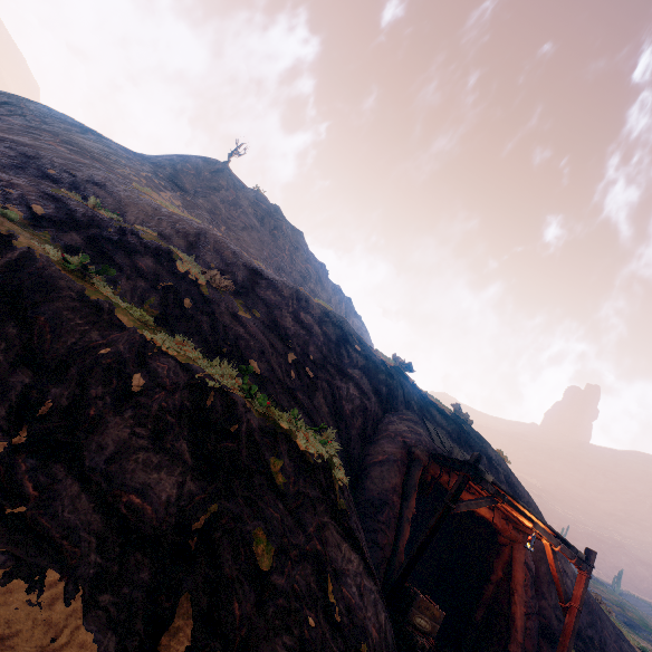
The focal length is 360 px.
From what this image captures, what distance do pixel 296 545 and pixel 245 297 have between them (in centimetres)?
1008

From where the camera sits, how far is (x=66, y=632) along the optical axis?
2893mm

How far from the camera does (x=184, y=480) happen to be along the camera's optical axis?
462 centimetres

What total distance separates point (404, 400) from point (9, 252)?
12.8 m

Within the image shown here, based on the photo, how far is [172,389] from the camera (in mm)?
5799

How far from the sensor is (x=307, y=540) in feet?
16.0

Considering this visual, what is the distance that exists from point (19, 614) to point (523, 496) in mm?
17287

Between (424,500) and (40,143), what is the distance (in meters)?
25.8

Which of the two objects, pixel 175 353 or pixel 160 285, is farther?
pixel 160 285

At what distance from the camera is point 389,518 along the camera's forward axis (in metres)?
10.1

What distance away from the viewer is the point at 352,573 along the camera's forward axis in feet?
16.5

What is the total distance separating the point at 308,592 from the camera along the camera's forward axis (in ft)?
14.1

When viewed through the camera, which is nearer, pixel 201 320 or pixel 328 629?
pixel 328 629

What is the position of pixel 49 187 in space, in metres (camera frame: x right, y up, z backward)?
(-8.83, 4.46, -11.45)

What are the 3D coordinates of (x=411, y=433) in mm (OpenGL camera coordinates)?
(2961, -3711, -12410)

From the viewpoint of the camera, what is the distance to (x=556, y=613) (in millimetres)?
12238

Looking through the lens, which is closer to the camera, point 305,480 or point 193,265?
point 305,480

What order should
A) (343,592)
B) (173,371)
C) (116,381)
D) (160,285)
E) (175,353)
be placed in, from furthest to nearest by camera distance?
1. (160,285)
2. (175,353)
3. (173,371)
4. (116,381)
5. (343,592)

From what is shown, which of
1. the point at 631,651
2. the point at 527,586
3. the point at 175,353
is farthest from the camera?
the point at 631,651

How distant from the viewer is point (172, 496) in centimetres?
436

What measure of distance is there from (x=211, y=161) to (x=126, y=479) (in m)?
39.5

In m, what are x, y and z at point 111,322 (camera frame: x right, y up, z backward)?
(-3.67, 0.07, -6.17)

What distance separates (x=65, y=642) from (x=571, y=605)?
41.7 ft
